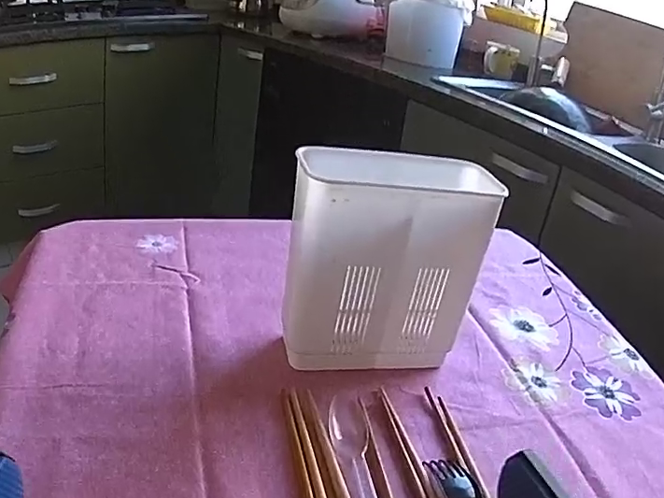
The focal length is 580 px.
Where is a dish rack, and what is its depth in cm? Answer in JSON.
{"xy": [390, 236], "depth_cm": 37.5}
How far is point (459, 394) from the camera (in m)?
0.429
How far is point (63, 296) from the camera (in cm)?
49.3
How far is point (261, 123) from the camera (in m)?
1.708
